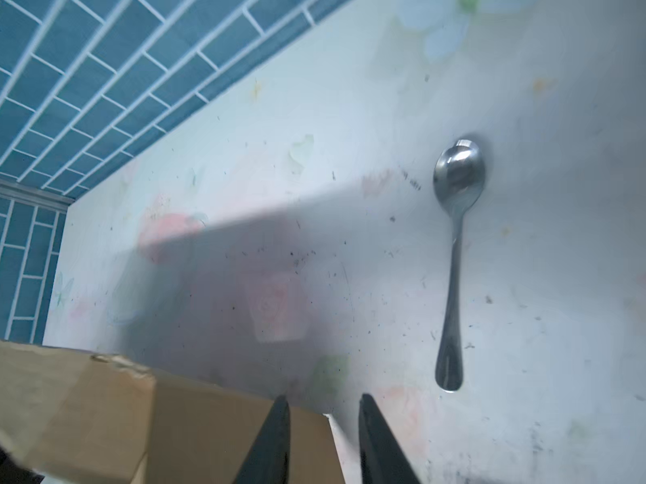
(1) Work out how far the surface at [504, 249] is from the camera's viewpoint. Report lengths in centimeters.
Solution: Roughly 18.9 cm
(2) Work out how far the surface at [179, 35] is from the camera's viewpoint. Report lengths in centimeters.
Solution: Roughly 37.6 cm
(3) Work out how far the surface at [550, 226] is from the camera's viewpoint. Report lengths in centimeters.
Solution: Roughly 17.9 cm
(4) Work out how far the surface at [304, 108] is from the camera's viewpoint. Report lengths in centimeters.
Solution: Roughly 32.3 cm
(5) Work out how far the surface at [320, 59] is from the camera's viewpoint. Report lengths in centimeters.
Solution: Roughly 32.8 cm
